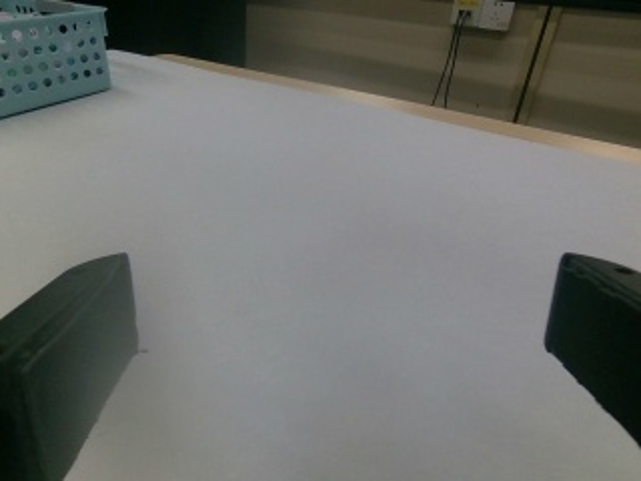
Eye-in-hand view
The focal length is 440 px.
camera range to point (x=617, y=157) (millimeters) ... 434
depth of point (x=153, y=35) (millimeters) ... 1089
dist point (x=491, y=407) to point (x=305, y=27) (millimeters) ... 1653
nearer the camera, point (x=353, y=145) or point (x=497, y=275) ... point (x=497, y=275)
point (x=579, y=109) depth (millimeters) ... 1339
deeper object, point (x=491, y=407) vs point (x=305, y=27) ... point (x=305, y=27)
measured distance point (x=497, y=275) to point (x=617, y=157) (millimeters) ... 287
